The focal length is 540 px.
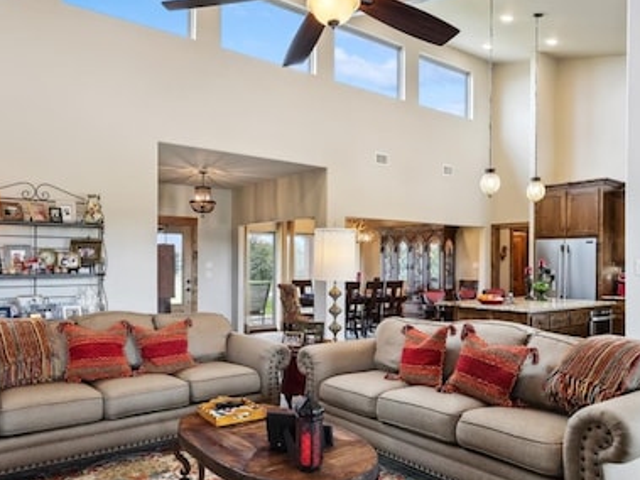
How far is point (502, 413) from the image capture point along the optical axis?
3.01m

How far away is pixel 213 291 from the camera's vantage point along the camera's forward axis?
9109 mm

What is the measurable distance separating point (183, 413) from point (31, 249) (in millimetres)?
2349

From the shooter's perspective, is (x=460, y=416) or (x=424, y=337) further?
(x=424, y=337)

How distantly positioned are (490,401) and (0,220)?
13.4 feet

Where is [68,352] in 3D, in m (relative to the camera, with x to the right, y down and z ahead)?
(-1.79, 0.80, 3.76)

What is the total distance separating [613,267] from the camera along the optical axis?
8.24 metres

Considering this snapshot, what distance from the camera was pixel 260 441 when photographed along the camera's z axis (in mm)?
2622

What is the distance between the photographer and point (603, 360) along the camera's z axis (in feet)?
9.75

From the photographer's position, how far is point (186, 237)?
892 cm

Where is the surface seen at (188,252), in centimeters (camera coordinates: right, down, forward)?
(-219, 22, 890)

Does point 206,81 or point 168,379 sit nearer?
point 168,379

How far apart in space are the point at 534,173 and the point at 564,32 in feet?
7.08

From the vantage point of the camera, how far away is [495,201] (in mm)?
9860

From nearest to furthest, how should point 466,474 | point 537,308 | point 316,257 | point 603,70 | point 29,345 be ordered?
point 466,474 → point 29,345 → point 316,257 → point 537,308 → point 603,70

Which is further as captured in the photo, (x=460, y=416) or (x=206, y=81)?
(x=206, y=81)

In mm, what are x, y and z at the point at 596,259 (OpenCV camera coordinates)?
(3967, 294, 7999)

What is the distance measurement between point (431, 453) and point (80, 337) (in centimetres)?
251

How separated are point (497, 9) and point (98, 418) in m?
7.05

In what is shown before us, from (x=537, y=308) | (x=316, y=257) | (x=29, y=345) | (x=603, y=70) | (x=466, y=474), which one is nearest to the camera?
(x=466, y=474)

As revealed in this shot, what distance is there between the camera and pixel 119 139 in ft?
18.1

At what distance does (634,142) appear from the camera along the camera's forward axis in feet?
15.3

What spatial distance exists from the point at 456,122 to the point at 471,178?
985 mm
